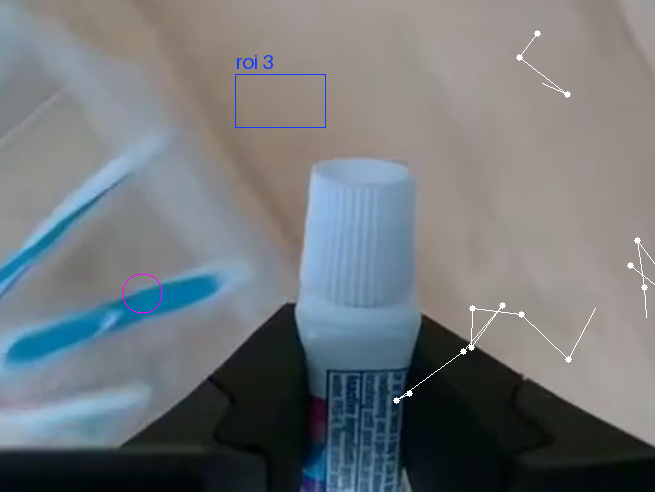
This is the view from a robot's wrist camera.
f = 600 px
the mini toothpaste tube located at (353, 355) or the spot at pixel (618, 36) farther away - The spot at pixel (618, 36)
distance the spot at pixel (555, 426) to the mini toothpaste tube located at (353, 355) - 28 millimeters
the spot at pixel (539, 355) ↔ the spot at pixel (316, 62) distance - 136 millimeters
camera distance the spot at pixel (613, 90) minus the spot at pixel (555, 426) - 142 millimeters
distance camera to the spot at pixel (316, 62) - 206 millimeters
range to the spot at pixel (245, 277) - 223 millimeters
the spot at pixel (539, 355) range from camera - 232 millimeters
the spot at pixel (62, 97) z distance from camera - 210 millimeters
